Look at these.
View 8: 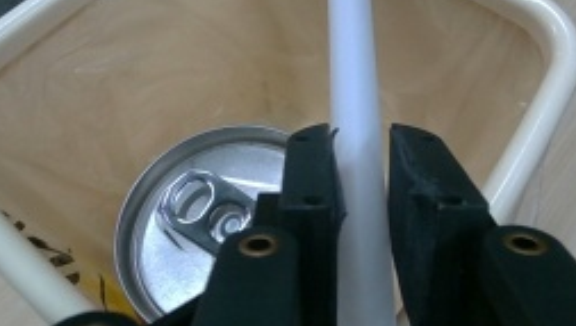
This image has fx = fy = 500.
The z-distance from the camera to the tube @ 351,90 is 106 mm.
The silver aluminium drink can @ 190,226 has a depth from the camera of 107 mm.
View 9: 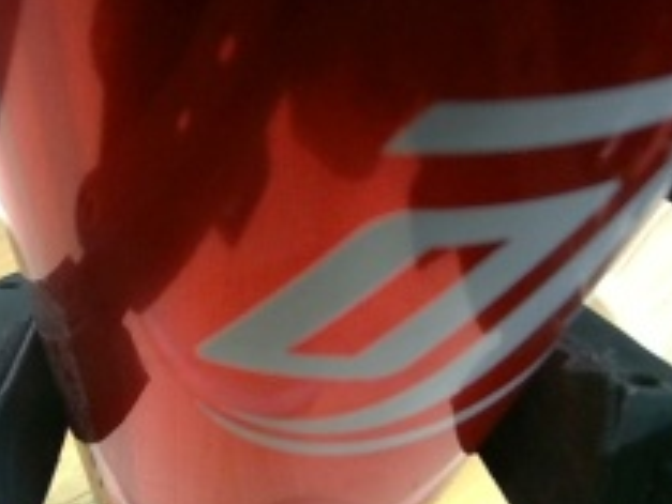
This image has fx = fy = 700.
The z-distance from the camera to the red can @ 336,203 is 47 mm.
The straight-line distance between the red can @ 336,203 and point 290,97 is 8 mm.
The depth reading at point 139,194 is 47 mm.
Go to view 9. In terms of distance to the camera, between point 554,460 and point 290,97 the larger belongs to point 554,460.
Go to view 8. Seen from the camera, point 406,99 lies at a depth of 225 mm.
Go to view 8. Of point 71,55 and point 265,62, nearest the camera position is point 71,55.
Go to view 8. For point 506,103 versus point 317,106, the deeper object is point 317,106.
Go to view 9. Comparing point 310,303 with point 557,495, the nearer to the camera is point 310,303.
